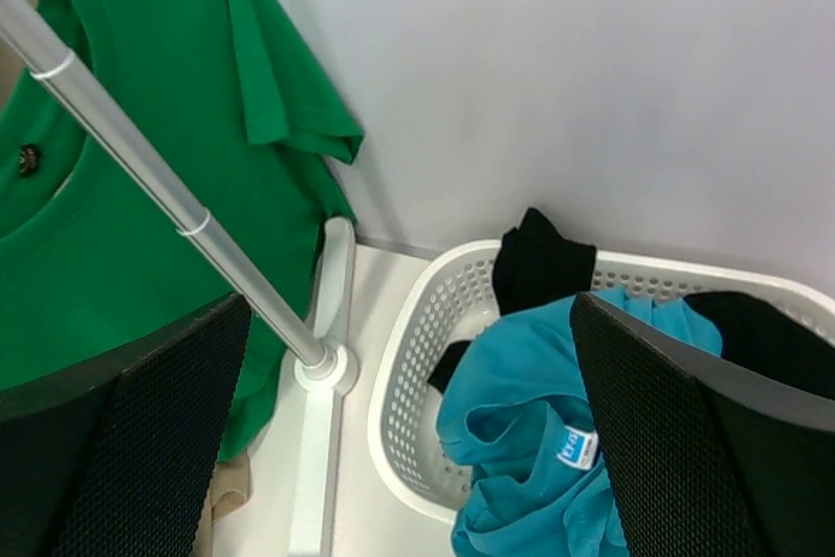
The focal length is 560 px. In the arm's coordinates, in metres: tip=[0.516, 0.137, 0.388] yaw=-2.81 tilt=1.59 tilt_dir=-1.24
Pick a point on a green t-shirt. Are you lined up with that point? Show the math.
Green t-shirt: at (97, 178)
Spot straight below the gripper: (494, 522)
Error right in the picture ≈ -0.215 m
Error up in the picture ≈ 0.166 m
Picture right, in the arm's axes = (cos(yaw), sin(yaw)) = (cos(-2.81), sin(-2.81)) = (-0.946, -0.326)
Picture up, in the arm's axes = (-sin(yaw), cos(yaw)) = (0.326, -0.946)
Move = error right × picture right + error up × picture up = -0.215 × (-0.946, -0.326) + 0.166 × (0.326, -0.946) = (0.258, -0.087) m
Target = tip + move = (0.516, 0.137) + (0.258, -0.087) = (0.774, 0.050) m
Length of the move = √(0.258² + (-0.087)²) = 0.272 m
Lined up (within 0.02 m)? 0.272 ≥ 0.02, so no
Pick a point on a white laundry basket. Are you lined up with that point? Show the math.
White laundry basket: at (409, 377)
Spot straight below the gripper: (494, 522)
Error right in the picture ≈ -0.069 m
Error up in the picture ≈ 0.138 m
Picture right, in the arm's axes = (cos(yaw), sin(yaw)) = (cos(-2.81), sin(-2.81)) = (-0.946, -0.326)
Picture up, in the arm's axes = (-sin(yaw), cos(yaw)) = (0.326, -0.946)
Move = error right × picture right + error up × picture up = -0.069 × (-0.946, -0.326) + 0.138 × (0.326, -0.946) = (0.110, -0.108) m
Target = tip + move = (0.516, 0.137) + (0.110, -0.108) = (0.626, 0.029) m
Length of the move = √(0.110² + (-0.108)²) = 0.154 m
Lined up (within 0.02 m)? 0.154 ≥ 0.02, so no
